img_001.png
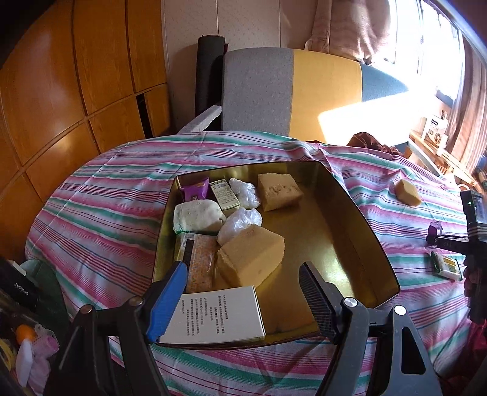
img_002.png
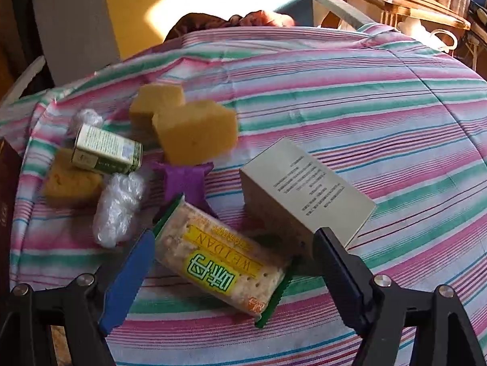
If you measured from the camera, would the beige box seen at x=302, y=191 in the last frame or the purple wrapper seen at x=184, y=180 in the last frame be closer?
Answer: The beige box.
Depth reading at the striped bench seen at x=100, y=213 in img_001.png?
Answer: 32.8 cm.
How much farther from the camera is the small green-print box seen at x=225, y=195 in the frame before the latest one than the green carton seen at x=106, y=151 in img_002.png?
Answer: 8.7 cm.
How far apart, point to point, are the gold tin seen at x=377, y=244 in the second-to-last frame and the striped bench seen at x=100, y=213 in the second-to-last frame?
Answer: 50.9 cm.
